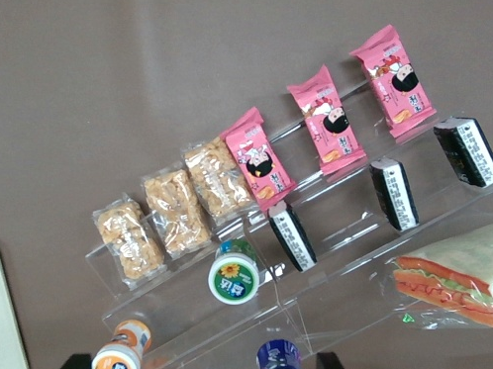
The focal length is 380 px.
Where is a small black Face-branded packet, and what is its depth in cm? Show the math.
Pixel: (461, 138)
Opposite edges: (451, 118), (485, 186)
Size in pixels = sqrt((485 - 451)**2 + (186 - 118)**2) = 76 px
True size ~ 8.4 cm
Distance from the camera = focal length * true size / size in pixels = 380 * 8.4 / 76 = 42.0 cm
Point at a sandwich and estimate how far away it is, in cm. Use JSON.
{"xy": [477, 274], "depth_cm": 32.8}
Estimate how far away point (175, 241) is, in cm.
53.5
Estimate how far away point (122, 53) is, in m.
0.528
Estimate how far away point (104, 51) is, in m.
0.529
